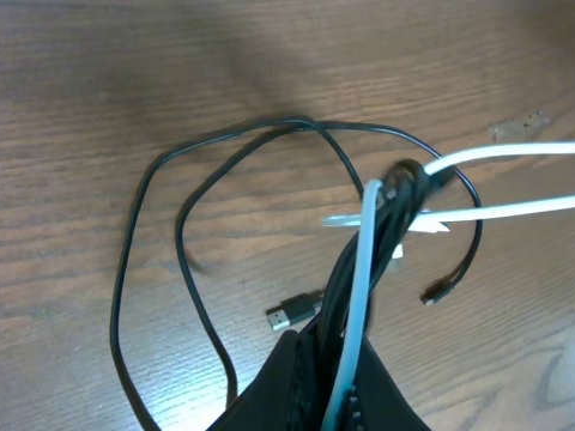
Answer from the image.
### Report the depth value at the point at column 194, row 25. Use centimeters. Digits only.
29.3

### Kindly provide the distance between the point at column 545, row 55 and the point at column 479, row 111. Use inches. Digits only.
4.7

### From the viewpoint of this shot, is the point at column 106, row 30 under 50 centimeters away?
yep

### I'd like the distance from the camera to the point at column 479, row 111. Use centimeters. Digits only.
35.4

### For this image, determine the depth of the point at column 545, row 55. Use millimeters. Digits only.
384

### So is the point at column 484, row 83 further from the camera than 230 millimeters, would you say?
yep

